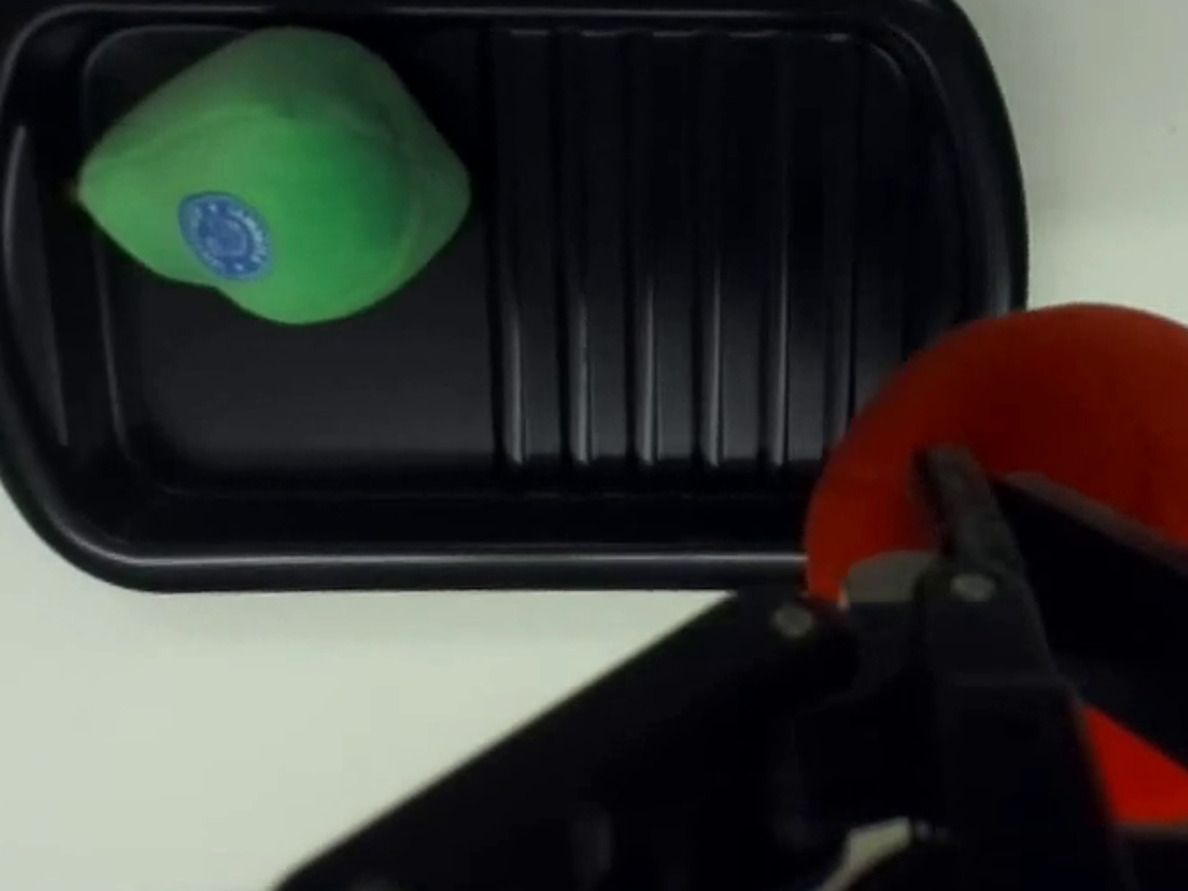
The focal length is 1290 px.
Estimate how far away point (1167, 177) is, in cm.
33.4
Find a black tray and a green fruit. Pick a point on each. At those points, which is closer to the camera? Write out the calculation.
Black tray: pixel (666, 258), depth ≈ 33.1 cm
Green fruit: pixel (278, 166), depth ≈ 26.4 cm
Compare the depths: 26.4 < 33.1
Closer: green fruit
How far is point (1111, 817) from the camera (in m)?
0.089
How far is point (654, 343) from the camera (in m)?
0.337
